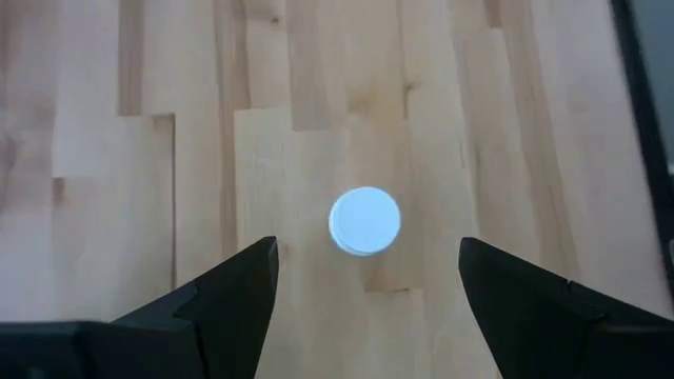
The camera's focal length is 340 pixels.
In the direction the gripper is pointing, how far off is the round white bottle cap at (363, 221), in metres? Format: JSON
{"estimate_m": 0.07}
